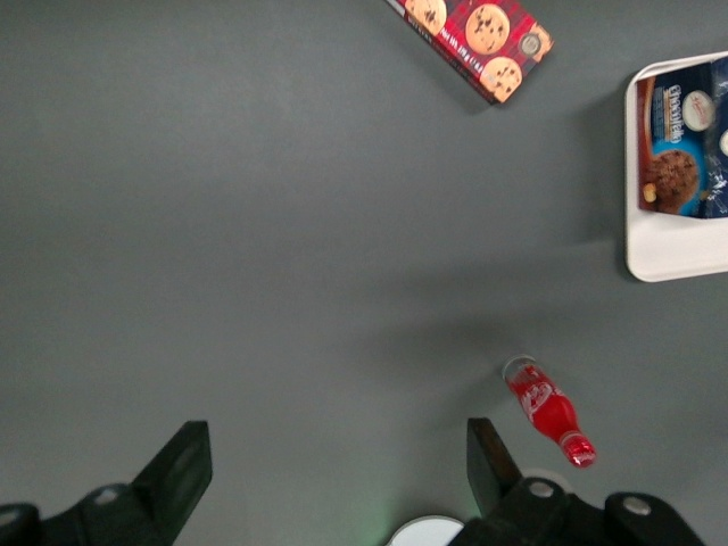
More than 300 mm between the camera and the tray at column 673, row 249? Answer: yes
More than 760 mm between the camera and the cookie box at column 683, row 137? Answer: no
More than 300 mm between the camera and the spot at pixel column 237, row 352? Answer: yes
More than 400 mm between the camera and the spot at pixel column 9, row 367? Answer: yes
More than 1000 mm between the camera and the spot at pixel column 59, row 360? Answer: no
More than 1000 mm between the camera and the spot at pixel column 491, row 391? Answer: no
